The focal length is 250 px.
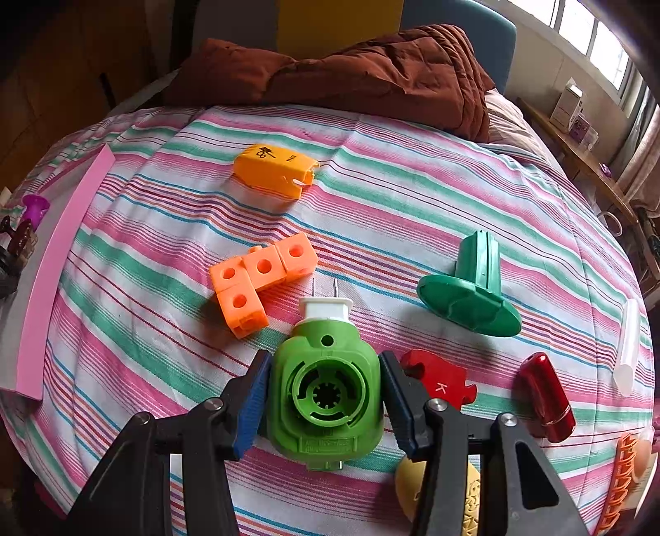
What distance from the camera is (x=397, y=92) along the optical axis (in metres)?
0.236

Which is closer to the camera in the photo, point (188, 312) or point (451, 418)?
point (451, 418)

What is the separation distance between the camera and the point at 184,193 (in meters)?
0.183

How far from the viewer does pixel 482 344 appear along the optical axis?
14.2 cm

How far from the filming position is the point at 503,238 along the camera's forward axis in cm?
18.9

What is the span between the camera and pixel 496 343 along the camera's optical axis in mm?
142

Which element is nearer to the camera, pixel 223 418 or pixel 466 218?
pixel 223 418

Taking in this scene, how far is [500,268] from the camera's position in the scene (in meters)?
0.134

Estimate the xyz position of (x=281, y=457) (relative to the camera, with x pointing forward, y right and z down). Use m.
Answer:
(0.105, -0.022, 0.085)

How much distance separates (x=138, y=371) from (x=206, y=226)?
0.359 ft

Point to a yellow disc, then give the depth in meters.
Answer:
(412, 482), 0.085 meters

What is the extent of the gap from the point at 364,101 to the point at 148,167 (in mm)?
262

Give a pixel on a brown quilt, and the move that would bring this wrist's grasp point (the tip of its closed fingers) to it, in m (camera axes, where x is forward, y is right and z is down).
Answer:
[350,78], offset (0.100, 0.031, -0.289)

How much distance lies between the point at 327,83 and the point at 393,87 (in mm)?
82

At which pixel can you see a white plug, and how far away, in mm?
(326, 309), 124 mm

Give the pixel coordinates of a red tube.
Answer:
[546,395]

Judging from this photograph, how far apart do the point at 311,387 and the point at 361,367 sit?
2.2 centimetres

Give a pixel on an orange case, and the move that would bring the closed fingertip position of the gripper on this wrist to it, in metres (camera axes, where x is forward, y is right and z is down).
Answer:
[274,169], offset (0.036, -0.037, -0.121)

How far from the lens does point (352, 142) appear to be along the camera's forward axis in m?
0.229

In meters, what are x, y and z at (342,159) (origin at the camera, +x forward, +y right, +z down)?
(0.214, 0.017, -0.119)

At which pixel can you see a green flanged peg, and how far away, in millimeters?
(470, 289), 121 millimeters

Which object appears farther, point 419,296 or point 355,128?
point 355,128

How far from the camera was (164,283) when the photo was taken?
0.468 feet
